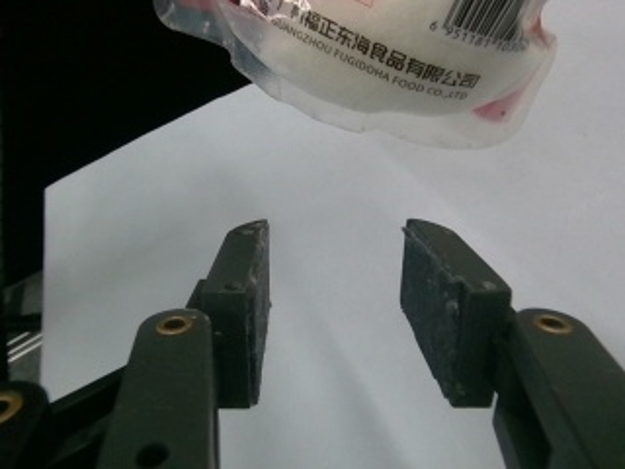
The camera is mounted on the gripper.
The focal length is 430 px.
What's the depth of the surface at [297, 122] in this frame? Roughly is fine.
That's 34 centimeters.
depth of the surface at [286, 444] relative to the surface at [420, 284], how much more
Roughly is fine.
Depth difference is 8 centimeters.
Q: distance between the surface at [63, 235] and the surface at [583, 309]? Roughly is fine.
Best guess: 34 centimeters.
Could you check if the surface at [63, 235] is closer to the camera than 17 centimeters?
no
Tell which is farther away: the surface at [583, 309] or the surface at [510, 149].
The surface at [510, 149] is deeper.
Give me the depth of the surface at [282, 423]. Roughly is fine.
Approximately 18 centimeters.
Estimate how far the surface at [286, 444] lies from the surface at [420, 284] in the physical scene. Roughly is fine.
Roughly 12 centimeters.
